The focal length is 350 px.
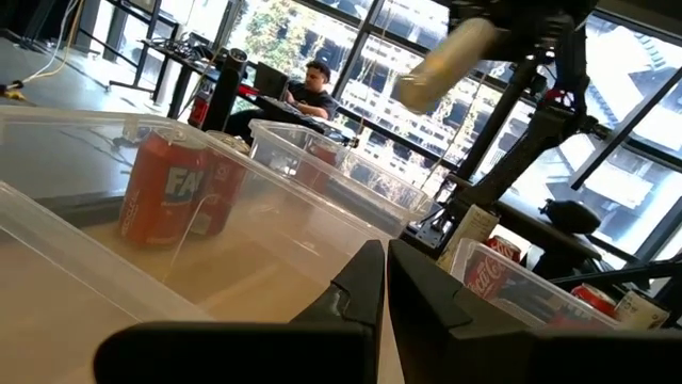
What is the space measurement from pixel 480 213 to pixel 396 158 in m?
2.896

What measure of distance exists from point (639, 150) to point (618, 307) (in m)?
3.462

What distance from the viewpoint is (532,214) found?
41.89 inches

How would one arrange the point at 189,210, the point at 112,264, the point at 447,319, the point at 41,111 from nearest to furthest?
1. the point at 447,319
2. the point at 112,264
3. the point at 41,111
4. the point at 189,210

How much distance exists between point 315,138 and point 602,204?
3.679m

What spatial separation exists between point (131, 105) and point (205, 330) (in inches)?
159.67

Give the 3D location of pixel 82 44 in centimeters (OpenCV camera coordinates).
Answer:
(-296.6, -171.7, 386.9)

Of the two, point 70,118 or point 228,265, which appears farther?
point 228,265

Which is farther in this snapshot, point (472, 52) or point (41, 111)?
point (472, 52)

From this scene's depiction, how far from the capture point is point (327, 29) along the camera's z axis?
11.827 ft

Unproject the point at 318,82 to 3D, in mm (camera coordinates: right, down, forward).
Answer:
(-230, -1000, 3052)

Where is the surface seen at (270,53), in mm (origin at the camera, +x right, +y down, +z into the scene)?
(-811, -1555, 3773)

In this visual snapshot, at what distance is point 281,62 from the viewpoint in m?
3.748

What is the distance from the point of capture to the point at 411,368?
7.6 cm

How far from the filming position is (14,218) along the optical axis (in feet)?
0.440

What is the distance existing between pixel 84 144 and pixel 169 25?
14.010 ft

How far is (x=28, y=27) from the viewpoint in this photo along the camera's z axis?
340.3 centimetres

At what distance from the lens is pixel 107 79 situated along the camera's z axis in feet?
11.662

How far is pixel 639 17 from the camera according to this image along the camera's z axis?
290.2cm

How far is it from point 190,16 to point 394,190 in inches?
160.62

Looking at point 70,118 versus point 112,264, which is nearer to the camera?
point 112,264

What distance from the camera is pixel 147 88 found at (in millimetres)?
3602

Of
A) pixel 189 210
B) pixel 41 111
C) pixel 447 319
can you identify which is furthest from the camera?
pixel 189 210
